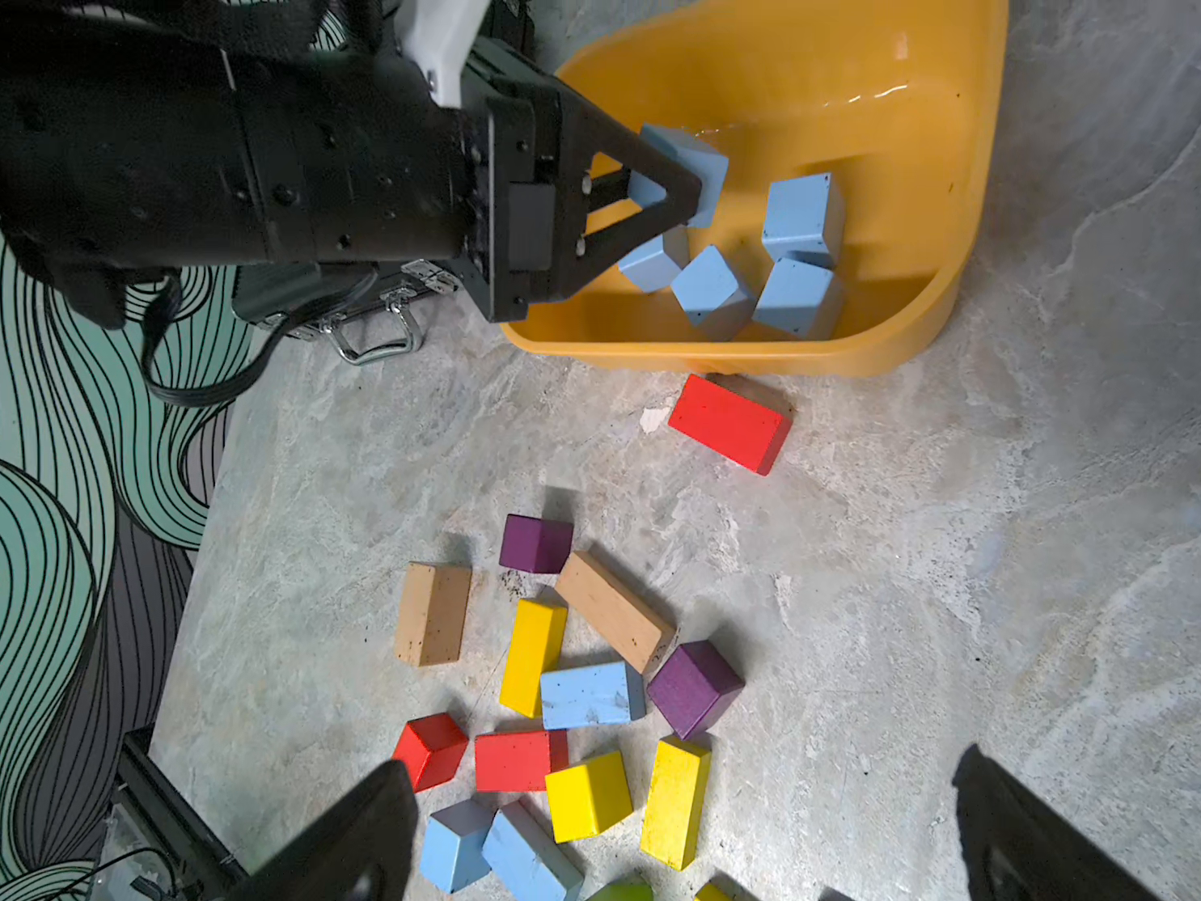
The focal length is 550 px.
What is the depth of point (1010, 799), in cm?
8.3
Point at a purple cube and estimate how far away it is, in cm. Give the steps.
Pixel: (693, 689)
Edges: (662, 714), (725, 660)
Size in pixels = √((725 − 662)² + (714 − 660)²) = 83 px
Actual size ≈ 3.8 cm
Depth = focal length × actual size ÷ size in pixels = 550 × 3.8 ÷ 83 = 25.2 cm
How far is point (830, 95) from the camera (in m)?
0.288
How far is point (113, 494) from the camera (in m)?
0.574
